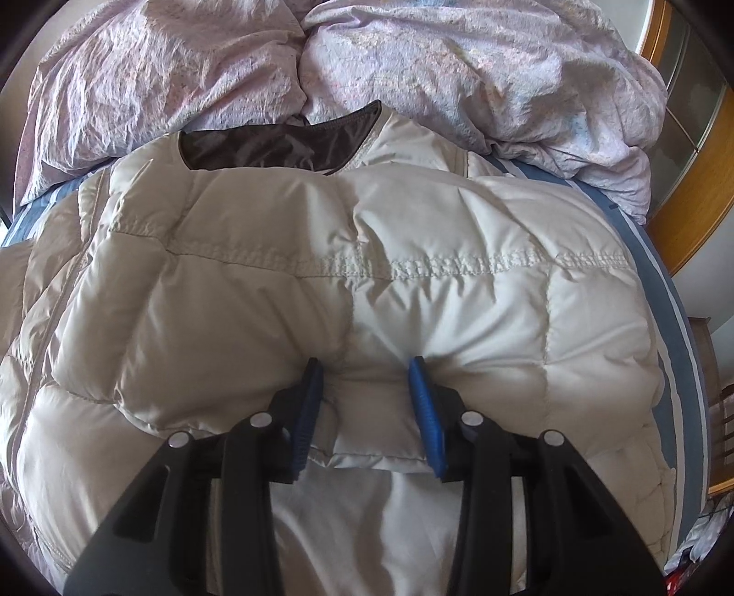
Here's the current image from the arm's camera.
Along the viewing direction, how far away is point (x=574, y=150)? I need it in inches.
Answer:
about 10.2 in
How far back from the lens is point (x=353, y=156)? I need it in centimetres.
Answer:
about 20.1 cm
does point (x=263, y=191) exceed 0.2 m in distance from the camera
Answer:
no
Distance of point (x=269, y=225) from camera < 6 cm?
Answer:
no
